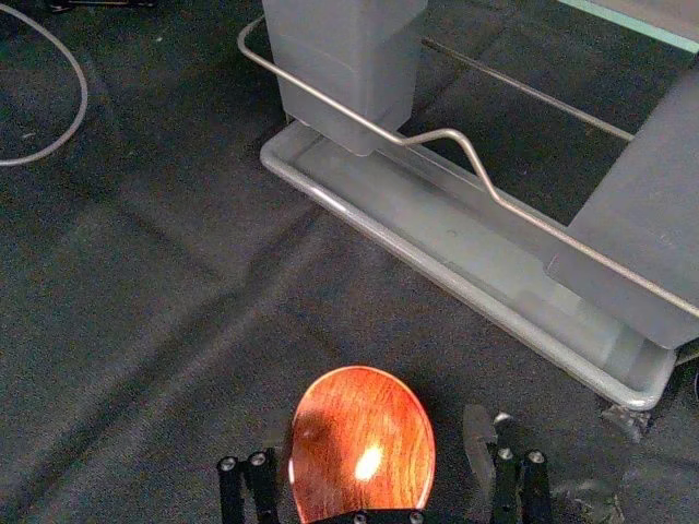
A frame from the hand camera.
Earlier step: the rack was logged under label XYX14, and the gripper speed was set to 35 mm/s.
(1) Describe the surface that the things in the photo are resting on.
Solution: They are resting on a dark, wrinkled cloth-like surface.
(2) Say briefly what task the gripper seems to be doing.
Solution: Handling a rounded wooden item near a rack
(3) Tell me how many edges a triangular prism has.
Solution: A triangular prism has nine edges.
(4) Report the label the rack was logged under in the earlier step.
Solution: The rack was logged under label XYX14.
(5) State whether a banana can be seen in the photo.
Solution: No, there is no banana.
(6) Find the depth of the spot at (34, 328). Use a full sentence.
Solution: The range from the camera to the spot at (34, 328) is 21.4 centimeters.
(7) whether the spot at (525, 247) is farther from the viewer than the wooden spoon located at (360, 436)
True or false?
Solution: True
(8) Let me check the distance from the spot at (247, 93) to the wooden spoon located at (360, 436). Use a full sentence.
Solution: Taking depth into account, the spot at (247, 93) and the wooden spoon located at (360, 436) are 23.2 centimeters apart.
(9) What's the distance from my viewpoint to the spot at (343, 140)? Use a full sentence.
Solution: From the look of it, the spot at (343, 140) is 20.8 centimeters from the camera.
